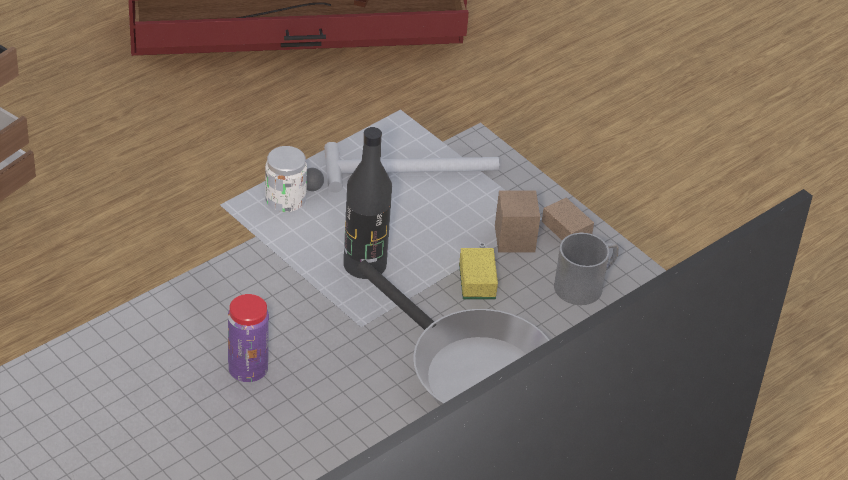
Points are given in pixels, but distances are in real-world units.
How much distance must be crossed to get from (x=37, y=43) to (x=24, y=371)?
2.039 meters

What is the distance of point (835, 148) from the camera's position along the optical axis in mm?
4932

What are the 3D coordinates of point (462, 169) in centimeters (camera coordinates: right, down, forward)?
(7.1, -13.0, 357.1)

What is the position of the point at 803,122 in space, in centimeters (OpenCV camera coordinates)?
(97.9, -30.3, 500.0)

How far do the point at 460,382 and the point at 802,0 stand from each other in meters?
2.565

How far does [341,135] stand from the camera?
15.901 feet

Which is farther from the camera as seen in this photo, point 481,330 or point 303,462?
point 481,330

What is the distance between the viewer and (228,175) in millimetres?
4712

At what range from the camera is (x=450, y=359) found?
3.235 metres

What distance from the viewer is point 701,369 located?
316.6 cm

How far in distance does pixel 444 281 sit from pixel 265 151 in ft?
4.929

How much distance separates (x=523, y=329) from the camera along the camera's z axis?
3.256 meters

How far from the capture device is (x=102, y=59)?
16.417 ft

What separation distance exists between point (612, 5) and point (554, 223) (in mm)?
1967

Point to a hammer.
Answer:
(402, 165)

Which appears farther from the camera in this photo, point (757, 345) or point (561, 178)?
point (561, 178)

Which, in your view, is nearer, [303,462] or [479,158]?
[303,462]

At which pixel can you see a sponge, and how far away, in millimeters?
(478,274), 3332 millimeters

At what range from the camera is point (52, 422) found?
3.087 meters
